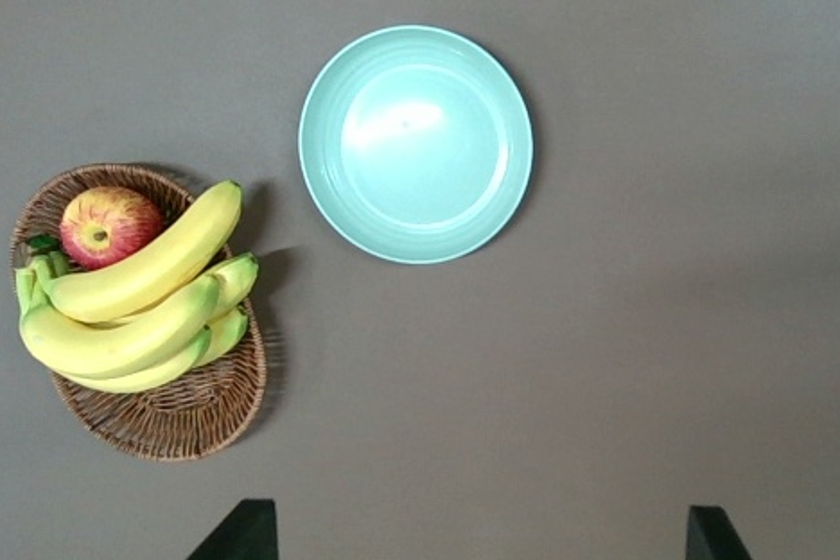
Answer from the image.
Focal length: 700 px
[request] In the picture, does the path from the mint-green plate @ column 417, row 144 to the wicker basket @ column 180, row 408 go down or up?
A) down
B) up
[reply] A
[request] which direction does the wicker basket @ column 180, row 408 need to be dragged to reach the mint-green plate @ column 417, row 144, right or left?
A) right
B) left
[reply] A
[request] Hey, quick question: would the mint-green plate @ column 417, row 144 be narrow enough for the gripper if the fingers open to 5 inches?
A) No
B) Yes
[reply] A
